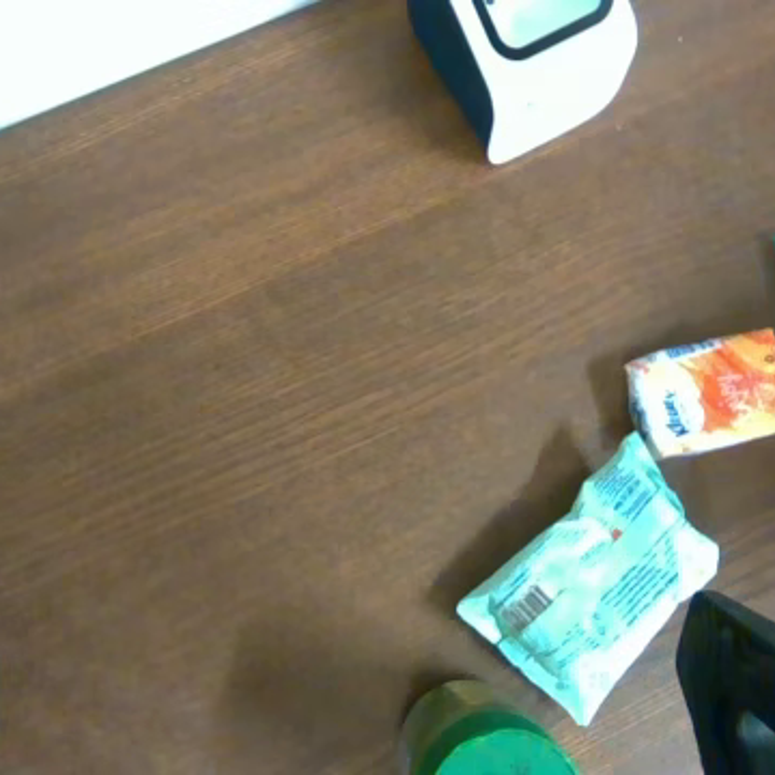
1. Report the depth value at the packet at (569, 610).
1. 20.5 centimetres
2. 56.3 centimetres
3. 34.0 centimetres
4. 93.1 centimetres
3
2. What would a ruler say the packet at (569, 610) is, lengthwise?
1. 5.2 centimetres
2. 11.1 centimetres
2
